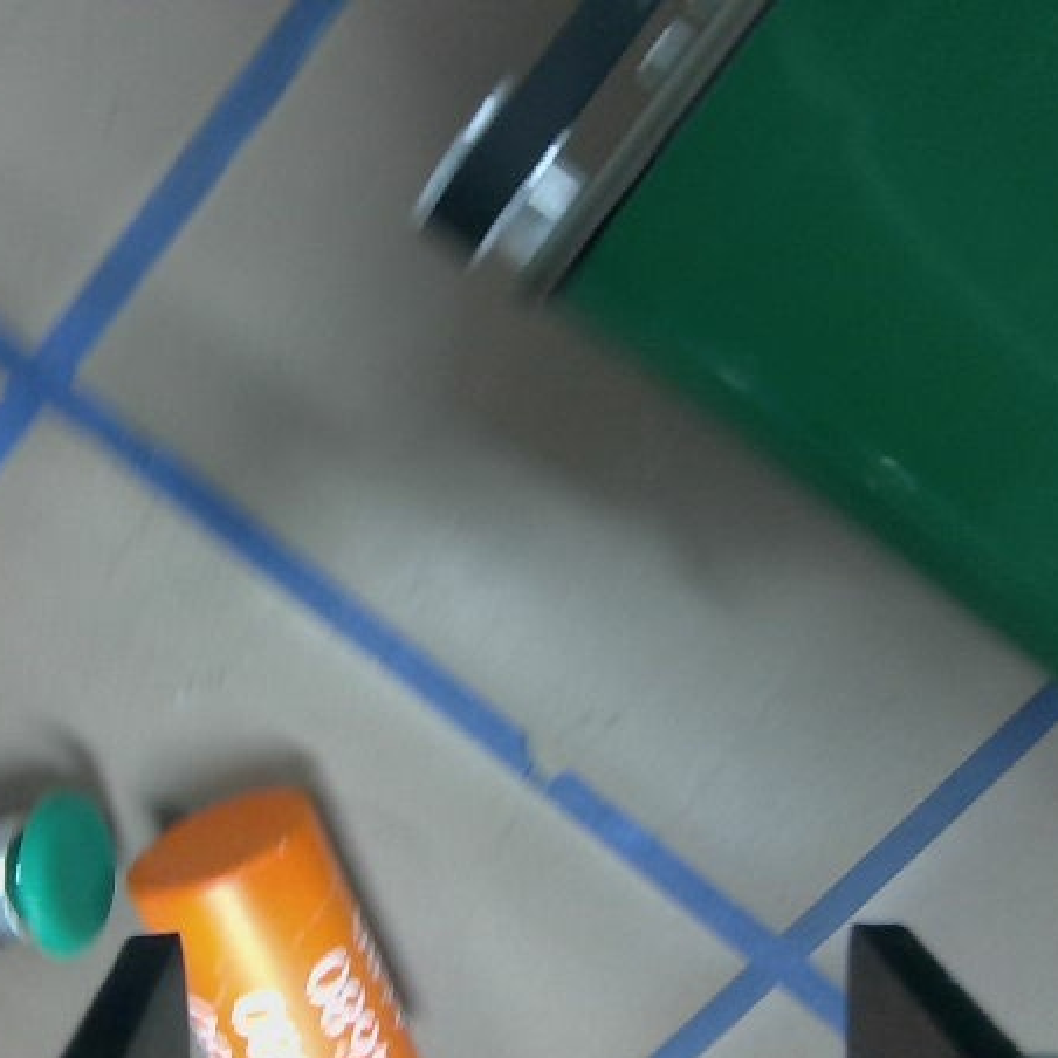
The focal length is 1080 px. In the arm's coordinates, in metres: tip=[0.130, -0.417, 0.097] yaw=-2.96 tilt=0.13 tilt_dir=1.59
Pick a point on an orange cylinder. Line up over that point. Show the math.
Orange cylinder: pixel (293, 1007)
Where the gripper would land: (482, 700)
Gap right in the picture: about -0.047 m
Gap up in the picture: about -0.074 m
Picture right, in the arm's axes = (cos(yaw), sin(yaw)) = (cos(-2.96), sin(-2.96)) = (-0.984, -0.181)
Picture up, in the arm's axes = (-sin(yaw), cos(yaw)) = (0.181, -0.984)
Move = gap right * picture right + gap up * picture up = -0.047 * (-0.984, -0.181) + (-0.074) * (0.181, -0.984) = (0.033, 0.081) m
Target = tip + move = (0.130, -0.417) + (0.033, 0.081) = (0.163, -0.336) m
Distance to move = sqrt(0.033^2 + 0.081^2) = 0.087 m
Lined up before the move (within 0.02 m)? 0.087 >= 0.02, so no
